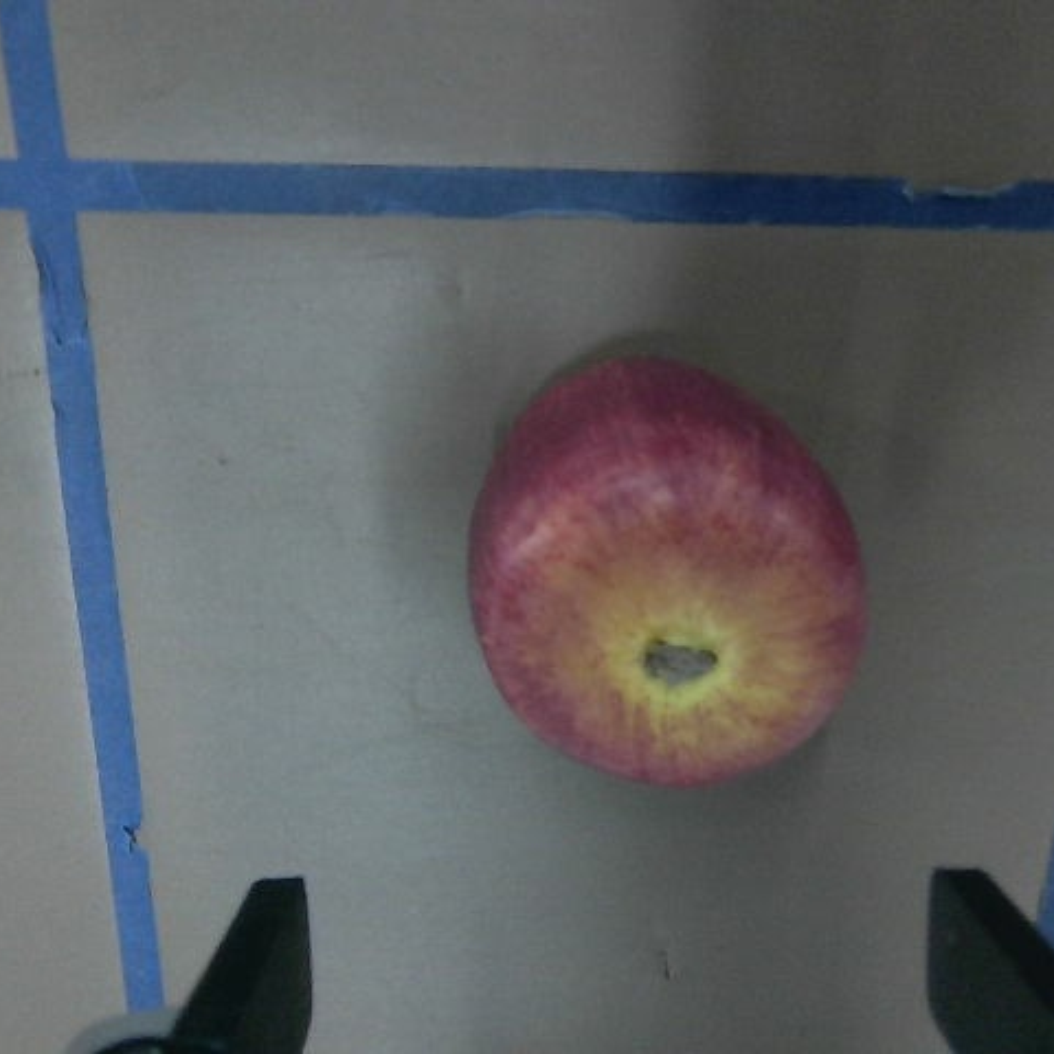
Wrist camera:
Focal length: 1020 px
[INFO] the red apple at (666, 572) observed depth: 17 centimetres
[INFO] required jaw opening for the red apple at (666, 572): 7 centimetres
